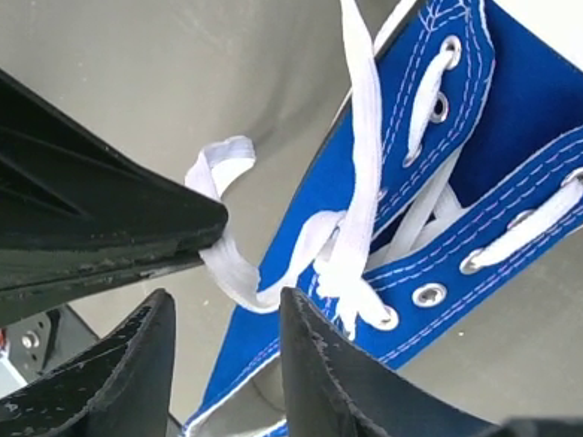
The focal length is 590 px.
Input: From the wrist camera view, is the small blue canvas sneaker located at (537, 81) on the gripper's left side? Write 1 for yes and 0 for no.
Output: 0
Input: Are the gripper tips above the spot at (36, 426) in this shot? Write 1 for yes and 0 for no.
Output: 1
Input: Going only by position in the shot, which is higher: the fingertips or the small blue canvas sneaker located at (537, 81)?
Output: the small blue canvas sneaker located at (537, 81)
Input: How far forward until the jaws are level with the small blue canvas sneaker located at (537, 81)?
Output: ~4.6cm
